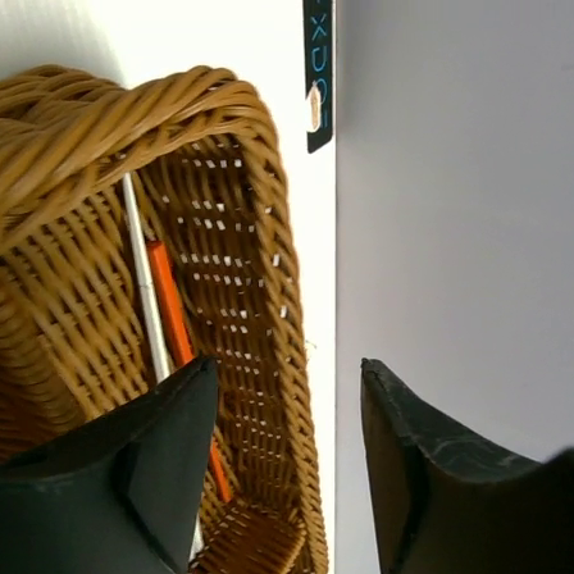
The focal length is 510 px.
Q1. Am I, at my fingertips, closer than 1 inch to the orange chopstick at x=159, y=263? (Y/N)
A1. N

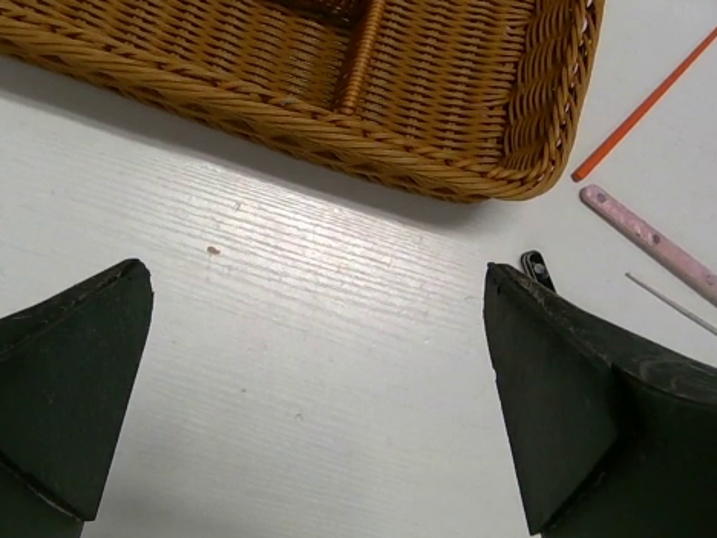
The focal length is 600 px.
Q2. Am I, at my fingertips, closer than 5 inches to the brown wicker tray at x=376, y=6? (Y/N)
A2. N

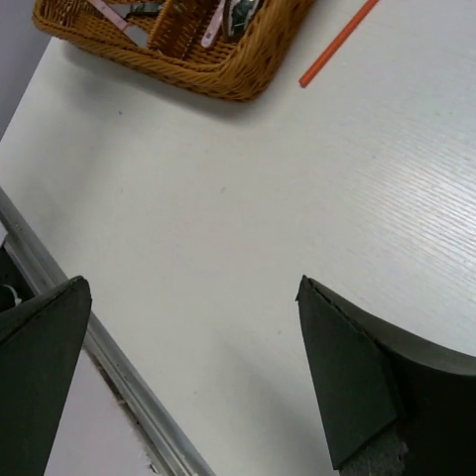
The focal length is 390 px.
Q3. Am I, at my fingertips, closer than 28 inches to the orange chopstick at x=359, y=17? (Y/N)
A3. Y

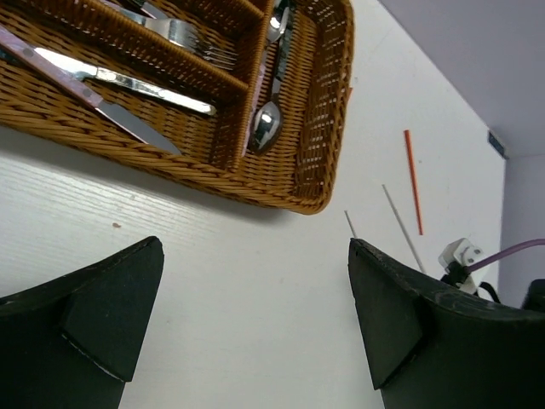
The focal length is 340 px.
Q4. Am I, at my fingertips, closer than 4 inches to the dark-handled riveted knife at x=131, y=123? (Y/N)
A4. N

